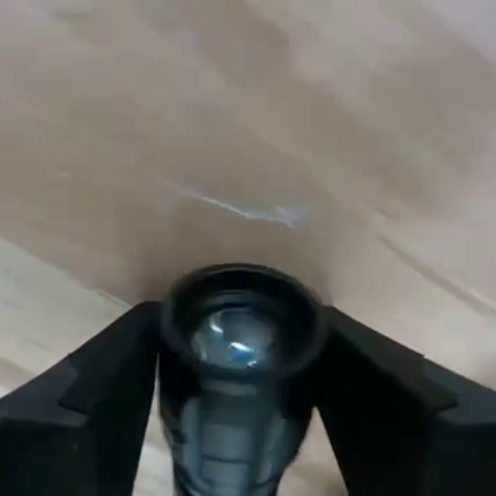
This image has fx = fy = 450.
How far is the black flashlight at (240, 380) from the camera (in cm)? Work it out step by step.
Actual span ~ 3.1 cm
Endpoints: (160, 380), (312, 380)
Span in pixels = 312 - 160 = 152 px
Depth = focal length * actual span / span in pixels = 450 * 3.1 / 152 = 9.2 cm
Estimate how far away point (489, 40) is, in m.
0.069
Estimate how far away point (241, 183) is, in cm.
8.3
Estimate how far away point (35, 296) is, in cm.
10.2
